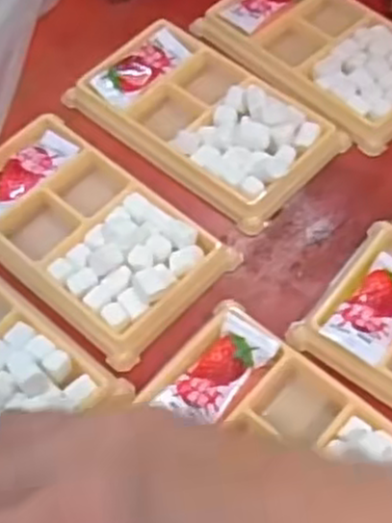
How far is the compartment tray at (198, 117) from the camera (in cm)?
40.0
